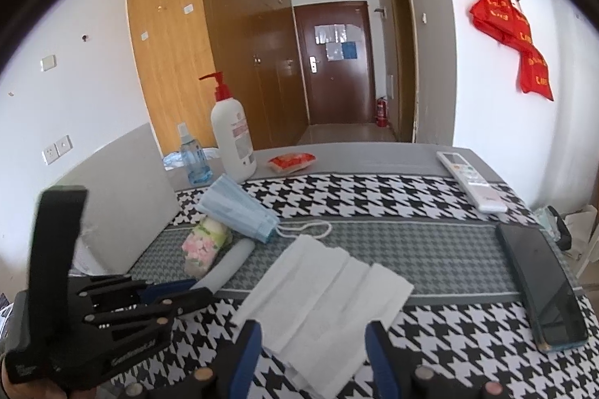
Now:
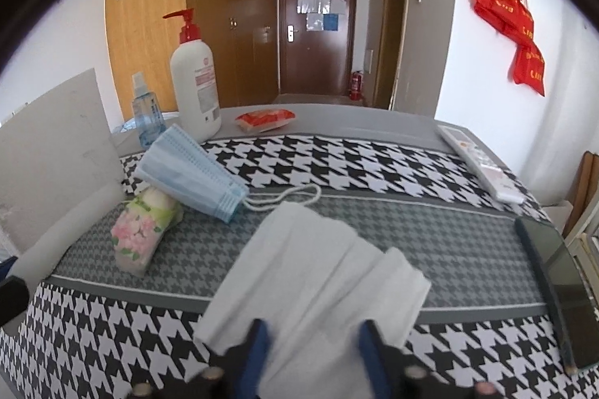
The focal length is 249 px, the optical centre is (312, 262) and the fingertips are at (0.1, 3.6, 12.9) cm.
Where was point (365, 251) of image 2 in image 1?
[356, 266]
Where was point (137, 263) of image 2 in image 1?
[202, 268]
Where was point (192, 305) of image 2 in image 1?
[240, 295]
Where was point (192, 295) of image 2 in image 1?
[240, 289]
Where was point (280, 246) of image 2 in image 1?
[294, 266]
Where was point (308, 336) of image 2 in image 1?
[312, 325]
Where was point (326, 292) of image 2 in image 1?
[326, 296]
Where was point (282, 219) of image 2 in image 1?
[297, 248]
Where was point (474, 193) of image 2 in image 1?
[461, 208]
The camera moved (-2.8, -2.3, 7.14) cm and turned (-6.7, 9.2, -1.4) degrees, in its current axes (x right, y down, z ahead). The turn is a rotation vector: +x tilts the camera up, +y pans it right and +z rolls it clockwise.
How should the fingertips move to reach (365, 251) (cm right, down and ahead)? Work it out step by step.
In image 1: (356, 266)
Lens distortion: small
Without the rotation = (356, 266) rotated by (6.7, -9.2, 1.4) degrees = (316, 237)
Shift in x = 316 - 365 = -49 px
Pixels from centre = 316 - 312 = 4 px
Depth = (focal length · move right - pixels from centre · move ahead) / shift = (249 · (-2.8) - 4 · 7.14) / (-49) = (-697.2 - 28.56) / (-49) = -725.76 / (-49) = 14.8 cm
Right of the camera = (x - centre x) · depth / focal length = (365 - 312) · 14.8 / 249 = 3.2 cm
Down from the camera = (y - centre y) · depth / focal length = (251 - 262) · 14.8 / 249 = -0.7 cm
Offset = (right, down, depth) - fingertips = (3.2, -0.7, 14.8) - (0.1, 3.6, 12.9) = (3.1, -4.3, 1.9) cm
Between the fingers? no
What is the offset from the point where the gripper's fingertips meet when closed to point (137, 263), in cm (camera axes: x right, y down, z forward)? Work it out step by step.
In image 1: (202, 268)
Lens distortion: noticeable, but triangulation still works here
Without the rotation = (202, 268) rotated by (6.7, -9.2, 1.4) degrees = (150, 234)
Shift in y = 234 - 263 = -29 px
Pixels from centre = 234 - 262 = -28 px
Depth = (focal length · move down - pixels from centre · move ahead) / shift = (249 · (-2.3) - (-28) · 7.14) / (-29) = (-572.7 - (-199.92)) / (-29) = -372.78 / (-29) = 12.9 cm
Right of the camera ≈ -11.1 cm
Down from the camera ≈ 0.0 cm
Offset = (right, down, depth) - fingertips = (-11.1, 0.0, 12.9) - (0.1, 3.6, 12.9) = (-11.2, -3.6, 0.0) cm
Between the fingers? no
